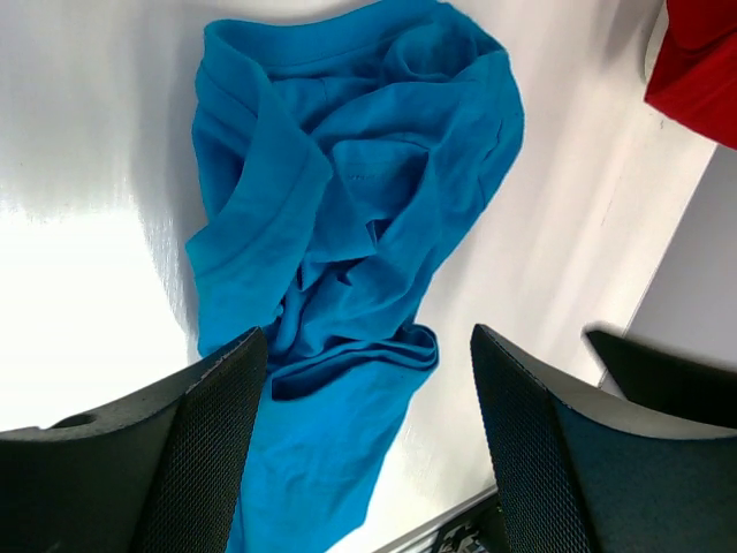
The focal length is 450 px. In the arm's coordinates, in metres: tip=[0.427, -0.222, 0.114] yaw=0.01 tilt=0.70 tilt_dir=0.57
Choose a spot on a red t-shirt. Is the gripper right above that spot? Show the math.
Red t-shirt: at (697, 63)
Where the gripper would land: (296, 275)
Gap right in the image: about 0.292 m
Gap up in the image: about 0.064 m
Image right, in the arm's axes = (cos(yaw), sin(yaw)) = (cos(0.01), sin(0.01)) = (1.000, 0.010)
Image up, in the arm's axes = (-sin(yaw), cos(yaw)) = (-0.010, 1.000)
Move = gap right * image right + gap up * image up = 0.292 * (1.000, 0.010) + 0.064 * (-0.010, 1.000) = (0.291, 0.067) m
New position = tip + move = (0.427, -0.222) + (0.291, 0.067) = (0.718, -0.155) m
Length of the move = sqrt(0.291^2 + 0.067^2) = 0.299 m
Lined up (within 0.02 m)? 0.299 >= 0.02, so no
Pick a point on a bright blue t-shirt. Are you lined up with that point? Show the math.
Bright blue t-shirt: at (346, 219)
Where the gripper would land: (296, 275)
Gap right in the image: about 0.030 m
Gap up in the image: about 0.015 m
Image right, in the arm's axes = (cos(yaw), sin(yaw)) = (cos(0.01), sin(0.01)) = (1.000, 0.010)
Image up, in the arm's axes = (-sin(yaw), cos(yaw)) = (-0.010, 1.000)
Move = gap right * image right + gap up * image up = 0.030 * (1.000, 0.010) + 0.015 * (-0.010, 1.000) = (0.030, 0.015) m
New position = tip + move = (0.427, -0.222) + (0.030, 0.015) = (0.457, -0.207) m
Length of the move = sqrt(0.030^2 + 0.015^2) = 0.034 m
Lined up (within 0.02 m)? 0.034 >= 0.02, so no
